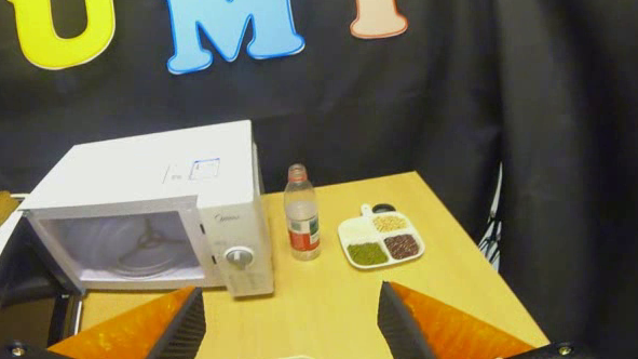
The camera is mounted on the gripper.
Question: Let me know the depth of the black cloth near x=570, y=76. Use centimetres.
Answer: 59.7 centimetres.

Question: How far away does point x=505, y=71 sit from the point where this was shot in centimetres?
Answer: 73.7 centimetres.

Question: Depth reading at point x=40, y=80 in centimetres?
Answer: 63.4 centimetres.

